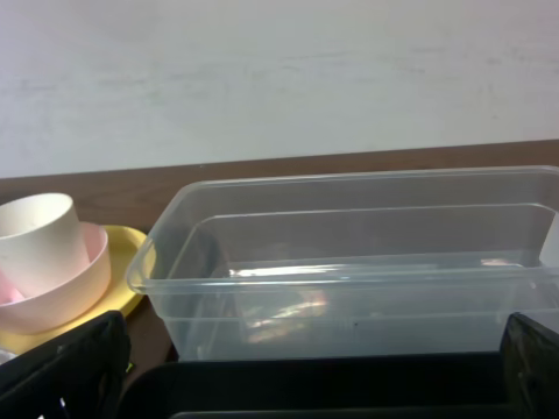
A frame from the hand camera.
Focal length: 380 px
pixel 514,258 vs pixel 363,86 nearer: pixel 514,258
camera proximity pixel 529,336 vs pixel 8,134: pixel 529,336
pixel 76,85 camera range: 59 centimetres
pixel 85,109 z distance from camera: 61 centimetres
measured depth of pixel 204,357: 27 centimetres
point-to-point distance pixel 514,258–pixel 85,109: 62 centimetres
